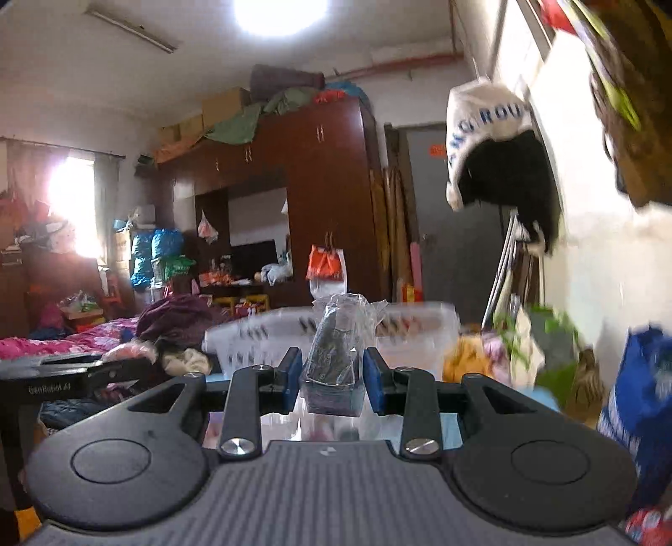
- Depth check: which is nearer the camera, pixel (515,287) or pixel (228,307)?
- Pixel (515,287)
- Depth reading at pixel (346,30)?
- Approx. 2.31 meters
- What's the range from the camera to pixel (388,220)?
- Approx. 2.76 meters
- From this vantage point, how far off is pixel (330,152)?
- Approx. 2.56 meters
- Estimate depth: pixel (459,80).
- Approx. 2.51 meters
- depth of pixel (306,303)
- Approx. 2.76 meters
